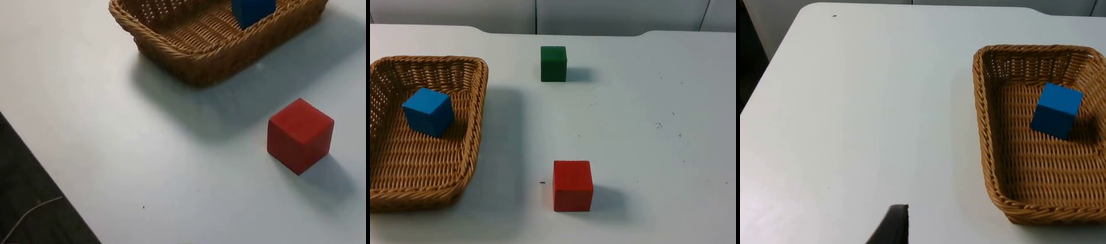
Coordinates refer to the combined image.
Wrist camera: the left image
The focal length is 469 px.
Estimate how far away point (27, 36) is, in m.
0.697
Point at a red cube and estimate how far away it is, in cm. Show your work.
Position in the image: (300, 136)
Edges: (279, 160), (318, 110)
Apparent size = √((318 − 279)² + (160 − 110)²) = 63 px
True size ≈ 6.6 cm
Distance = focal length × true size / apparent size = 469 × 6.6 / 63 = 49.1 cm
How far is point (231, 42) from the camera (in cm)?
54.7
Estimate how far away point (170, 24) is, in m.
0.683
